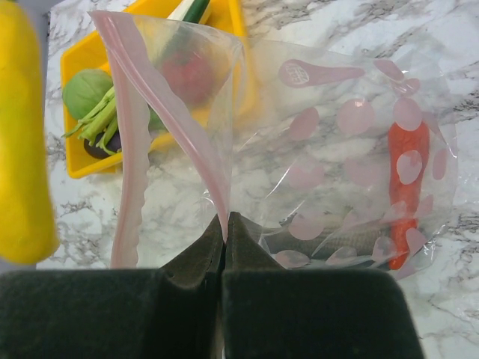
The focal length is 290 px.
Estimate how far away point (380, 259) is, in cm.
31.9
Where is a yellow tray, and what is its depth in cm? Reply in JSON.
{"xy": [87, 54], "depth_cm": 54.4}
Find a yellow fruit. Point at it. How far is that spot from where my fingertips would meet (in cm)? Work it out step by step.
Where the fingertips would meet: pixel (229, 220), depth ≈ 14.9 cm
Yellow fruit: pixel (28, 241), depth ≈ 15.4 cm
Forward = object depth - fingertip depth = 15.4 - 14.9 = 0.5 cm
Right of the fingertips ≈ -10.7 cm
Down from the fingertips ≈ 1.2 cm
Distance = sqrt(forward^2 + right^2 + down^2) = sqrt(0.5^2 + (-10.7)^2 + 1.2^2) = 10.8 cm
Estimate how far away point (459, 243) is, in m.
0.299
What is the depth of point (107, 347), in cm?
2.9
